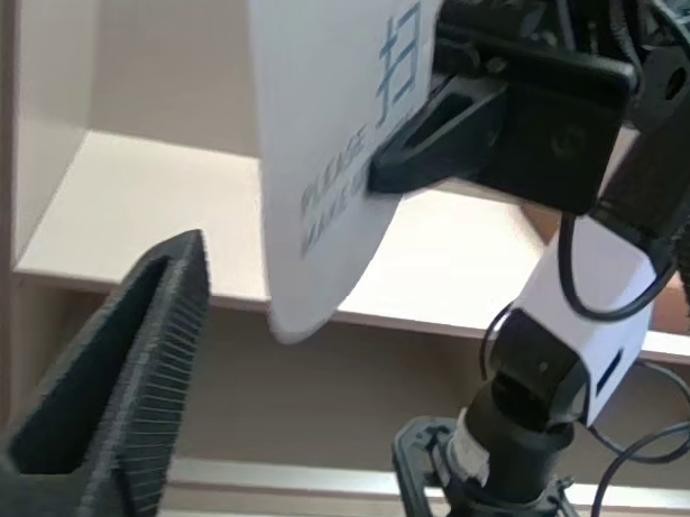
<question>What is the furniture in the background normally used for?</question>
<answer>storing or displaying things</answer>
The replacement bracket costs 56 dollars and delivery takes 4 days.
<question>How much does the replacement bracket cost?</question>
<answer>56 dollars</answer>
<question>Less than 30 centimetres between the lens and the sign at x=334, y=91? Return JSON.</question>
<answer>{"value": true}</answer>
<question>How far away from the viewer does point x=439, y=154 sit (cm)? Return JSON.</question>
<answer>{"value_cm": 20.6}</answer>
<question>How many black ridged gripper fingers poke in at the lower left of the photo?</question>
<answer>one</answer>
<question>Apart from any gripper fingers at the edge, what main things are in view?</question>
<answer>a robot arm, a printed white panel, shelves and black cables</answer>
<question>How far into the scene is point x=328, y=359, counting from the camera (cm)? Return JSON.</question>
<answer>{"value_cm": 137.9}</answer>
